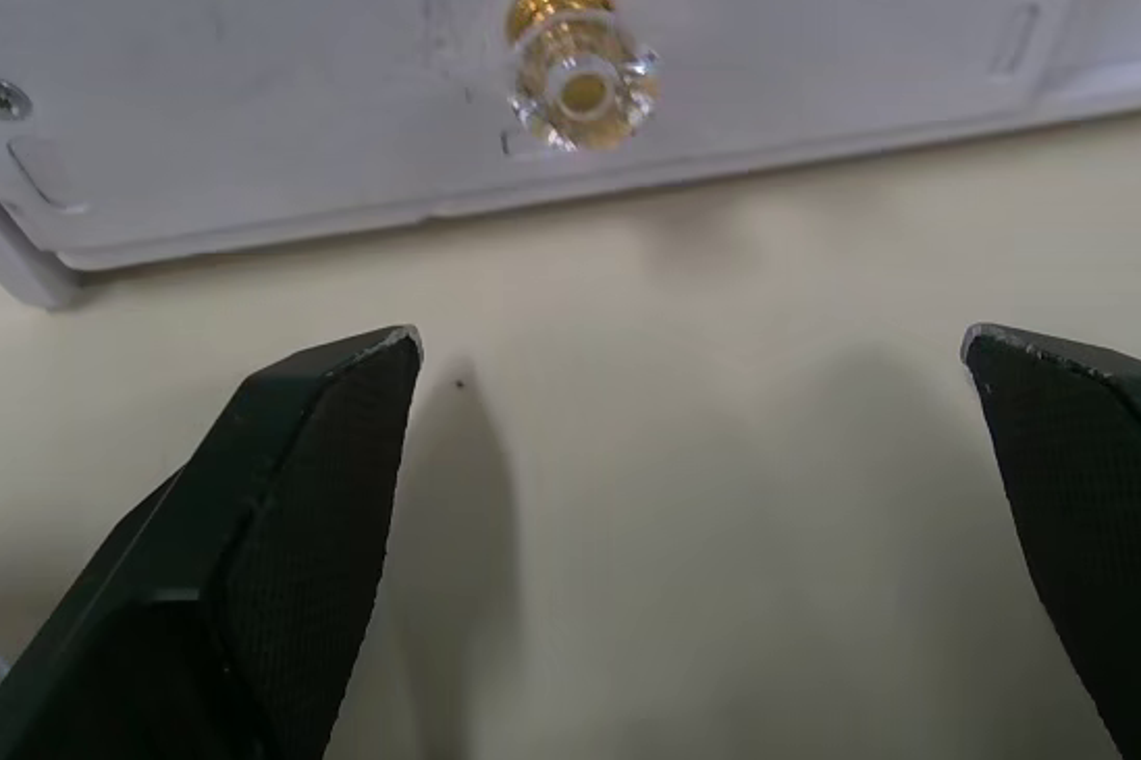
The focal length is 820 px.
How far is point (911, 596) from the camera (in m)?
0.087
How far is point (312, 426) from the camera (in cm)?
7.0
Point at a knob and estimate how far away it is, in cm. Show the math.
Pixel: (585, 84)
Opposite edges: (513, 68), (654, 55)
Size in pixels = sqrt((654 - 513)^2 + (68 - 55)^2) = 142 px
Physical size ≈ 1.9 cm
Depth = focal length * physical size / size in pixels = 820 * 1.9 / 142 = 11.0 cm
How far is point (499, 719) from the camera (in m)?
0.084
